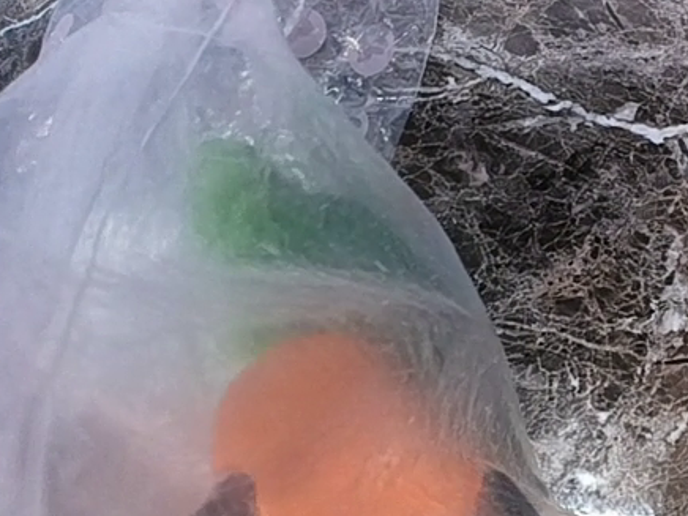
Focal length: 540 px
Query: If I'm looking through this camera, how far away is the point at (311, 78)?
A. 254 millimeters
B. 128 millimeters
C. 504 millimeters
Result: A
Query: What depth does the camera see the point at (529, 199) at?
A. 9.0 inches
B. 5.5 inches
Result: A
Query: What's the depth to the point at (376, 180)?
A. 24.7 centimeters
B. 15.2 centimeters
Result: A
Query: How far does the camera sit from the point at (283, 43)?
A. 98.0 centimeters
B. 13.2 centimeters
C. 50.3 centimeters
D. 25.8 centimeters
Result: D
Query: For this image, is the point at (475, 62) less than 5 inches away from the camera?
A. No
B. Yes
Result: A
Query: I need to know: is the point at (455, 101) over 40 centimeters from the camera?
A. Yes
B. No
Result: B
